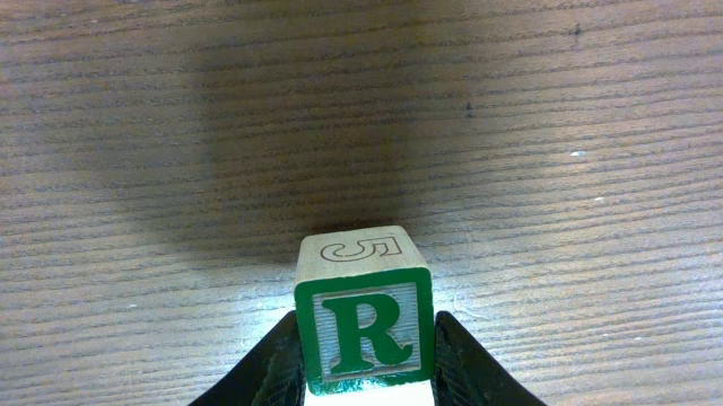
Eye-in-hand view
Describe the move, relative to the hand, that would put the fingertips at the cube at (363, 292). Reply in plain English.
Approximately 0.001 m to the right, 0.019 m up and 0.007 m back.
